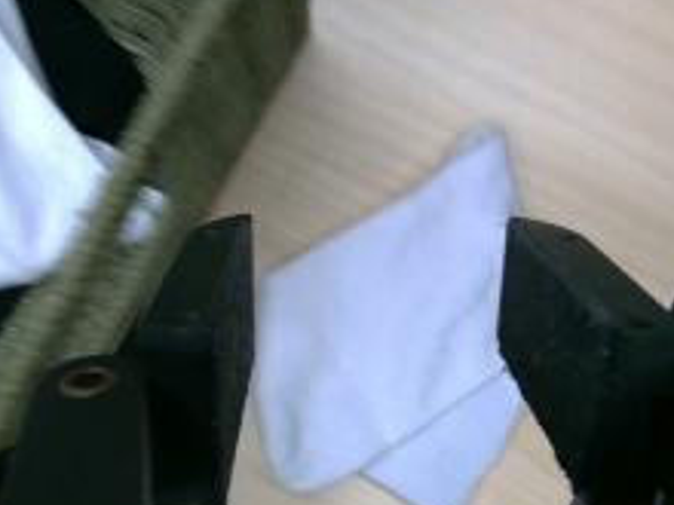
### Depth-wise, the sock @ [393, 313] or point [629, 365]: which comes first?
Point [629, 365].

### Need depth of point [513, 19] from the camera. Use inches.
Approx. 11 inches.

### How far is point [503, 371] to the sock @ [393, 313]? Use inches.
Approx. 2 inches.

